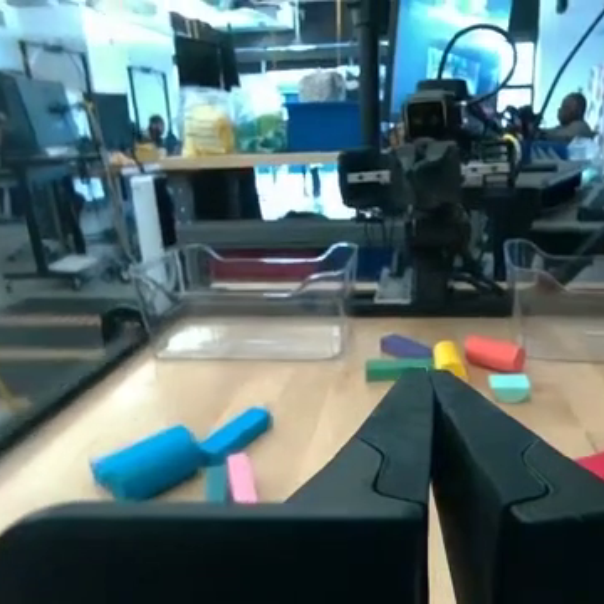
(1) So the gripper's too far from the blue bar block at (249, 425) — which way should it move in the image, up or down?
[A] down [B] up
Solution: A
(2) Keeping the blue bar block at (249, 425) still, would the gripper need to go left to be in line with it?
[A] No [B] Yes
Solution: B
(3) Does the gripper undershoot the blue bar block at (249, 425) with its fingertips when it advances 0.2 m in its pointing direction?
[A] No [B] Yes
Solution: B
